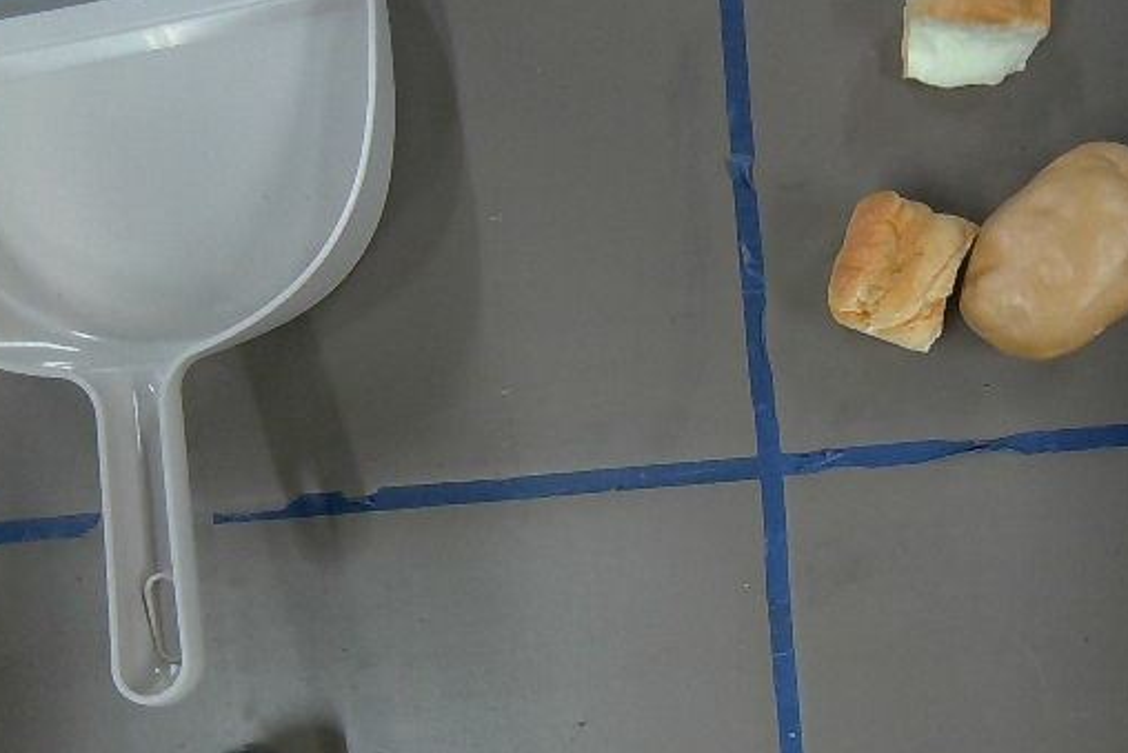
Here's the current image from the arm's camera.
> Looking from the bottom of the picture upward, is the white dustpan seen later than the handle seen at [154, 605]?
yes
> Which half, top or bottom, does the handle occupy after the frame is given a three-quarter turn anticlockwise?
top
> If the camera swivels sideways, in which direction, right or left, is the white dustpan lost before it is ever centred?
right
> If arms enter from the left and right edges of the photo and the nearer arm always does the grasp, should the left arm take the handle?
yes
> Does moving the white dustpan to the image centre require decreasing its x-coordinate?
no
